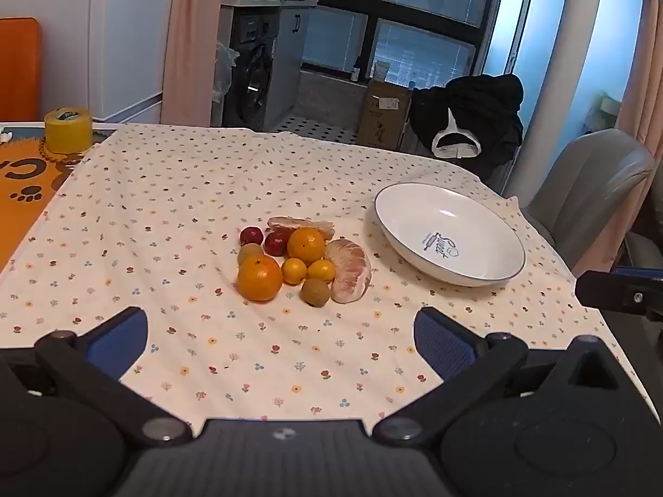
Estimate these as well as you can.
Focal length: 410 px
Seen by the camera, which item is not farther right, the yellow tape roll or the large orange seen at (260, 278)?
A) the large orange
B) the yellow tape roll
B
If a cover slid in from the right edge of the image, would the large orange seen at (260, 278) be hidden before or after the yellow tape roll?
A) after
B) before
B
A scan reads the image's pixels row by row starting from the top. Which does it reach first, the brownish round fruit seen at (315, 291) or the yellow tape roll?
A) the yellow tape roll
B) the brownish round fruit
A
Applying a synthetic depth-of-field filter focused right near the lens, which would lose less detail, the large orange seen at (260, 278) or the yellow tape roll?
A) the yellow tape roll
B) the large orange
B
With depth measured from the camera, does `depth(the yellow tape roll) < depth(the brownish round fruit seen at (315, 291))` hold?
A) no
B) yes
A
